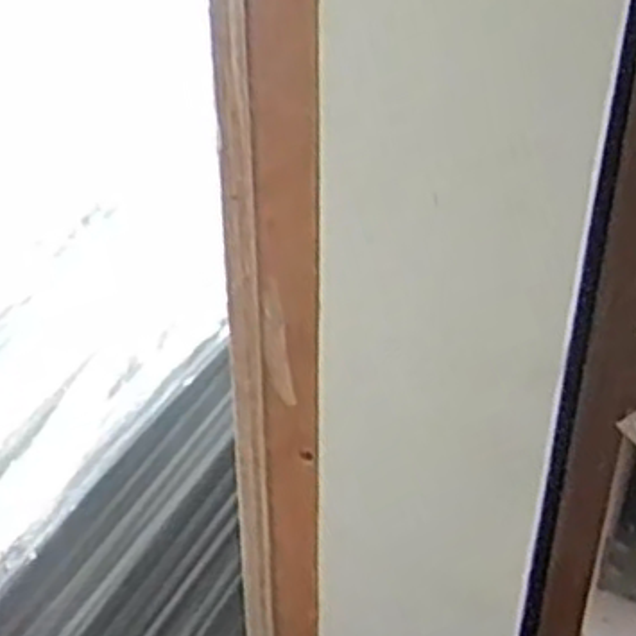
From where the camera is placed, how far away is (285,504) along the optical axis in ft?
1.84

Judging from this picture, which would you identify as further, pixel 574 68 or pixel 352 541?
pixel 352 541

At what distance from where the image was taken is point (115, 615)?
29.22 inches

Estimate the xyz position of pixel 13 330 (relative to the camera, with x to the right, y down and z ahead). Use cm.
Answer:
(-27.9, 1.0, 99.0)

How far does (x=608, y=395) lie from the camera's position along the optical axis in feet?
1.45

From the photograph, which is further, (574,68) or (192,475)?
(192,475)

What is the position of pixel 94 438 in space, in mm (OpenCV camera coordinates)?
(-135, 73, 654)

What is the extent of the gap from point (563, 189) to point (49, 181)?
2.929 feet

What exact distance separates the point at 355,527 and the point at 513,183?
0.23m

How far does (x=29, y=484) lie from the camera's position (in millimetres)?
624

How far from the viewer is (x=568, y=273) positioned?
40.8 centimetres

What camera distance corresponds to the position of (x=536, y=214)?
0.40 meters

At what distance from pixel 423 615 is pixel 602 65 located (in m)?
0.33

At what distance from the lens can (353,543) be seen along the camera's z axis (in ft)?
1.81

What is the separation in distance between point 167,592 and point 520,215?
0.50m

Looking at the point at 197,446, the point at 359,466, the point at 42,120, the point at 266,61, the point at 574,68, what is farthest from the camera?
the point at 42,120

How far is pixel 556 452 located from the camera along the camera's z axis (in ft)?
1.54

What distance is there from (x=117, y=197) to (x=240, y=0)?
0.75 meters

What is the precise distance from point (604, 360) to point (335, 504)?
175mm

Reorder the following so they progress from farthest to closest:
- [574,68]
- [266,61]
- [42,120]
1. [42,120]
2. [266,61]
3. [574,68]

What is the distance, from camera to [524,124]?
1.235ft

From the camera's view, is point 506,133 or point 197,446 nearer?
point 506,133

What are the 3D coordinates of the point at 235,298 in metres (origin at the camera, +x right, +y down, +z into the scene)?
(-0.038, -0.010, 0.494)
